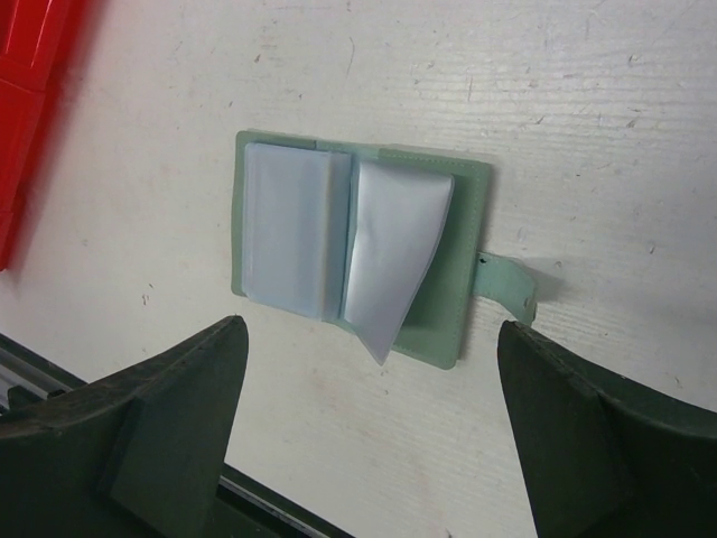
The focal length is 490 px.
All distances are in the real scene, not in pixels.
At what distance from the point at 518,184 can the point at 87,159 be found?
340 millimetres

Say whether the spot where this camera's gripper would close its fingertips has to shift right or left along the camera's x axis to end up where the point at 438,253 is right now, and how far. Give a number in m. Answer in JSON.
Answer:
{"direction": "right", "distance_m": 0.036}

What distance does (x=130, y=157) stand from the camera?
1.198ft

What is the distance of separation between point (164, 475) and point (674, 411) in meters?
0.091

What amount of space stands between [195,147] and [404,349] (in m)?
0.192

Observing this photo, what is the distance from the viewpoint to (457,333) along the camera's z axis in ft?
0.816

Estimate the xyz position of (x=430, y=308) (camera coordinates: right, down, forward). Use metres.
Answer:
(0.038, 0.021, 0.254)

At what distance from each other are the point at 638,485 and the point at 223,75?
0.998 feet

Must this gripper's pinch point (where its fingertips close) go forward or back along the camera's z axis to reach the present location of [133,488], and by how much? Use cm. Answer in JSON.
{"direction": "back", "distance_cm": 6.8}

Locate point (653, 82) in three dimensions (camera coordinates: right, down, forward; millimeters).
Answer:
(116, -73, 184)

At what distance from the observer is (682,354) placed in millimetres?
196

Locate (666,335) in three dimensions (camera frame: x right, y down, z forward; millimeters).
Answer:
(130, 28, 198)

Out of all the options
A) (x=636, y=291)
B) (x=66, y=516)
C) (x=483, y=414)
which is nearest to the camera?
(x=66, y=516)

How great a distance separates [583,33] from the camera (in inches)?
7.63

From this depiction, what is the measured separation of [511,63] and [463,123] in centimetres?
3.3

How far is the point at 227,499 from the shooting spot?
38.0cm

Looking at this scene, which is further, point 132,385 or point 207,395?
point 207,395

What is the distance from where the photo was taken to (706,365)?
19.2 cm

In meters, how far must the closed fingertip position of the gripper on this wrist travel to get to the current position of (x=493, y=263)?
0.105

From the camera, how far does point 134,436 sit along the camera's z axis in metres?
0.082

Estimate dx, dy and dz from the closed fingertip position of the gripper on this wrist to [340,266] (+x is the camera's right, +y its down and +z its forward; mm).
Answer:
(-14, -20, 125)

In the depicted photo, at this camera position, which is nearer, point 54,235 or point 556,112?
point 556,112

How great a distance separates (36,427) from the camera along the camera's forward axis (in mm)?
66

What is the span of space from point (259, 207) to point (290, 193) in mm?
27

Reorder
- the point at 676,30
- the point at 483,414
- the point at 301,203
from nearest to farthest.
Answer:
1. the point at 676,30
2. the point at 483,414
3. the point at 301,203

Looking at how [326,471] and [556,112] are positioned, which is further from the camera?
[326,471]

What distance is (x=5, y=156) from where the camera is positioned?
15.25 inches
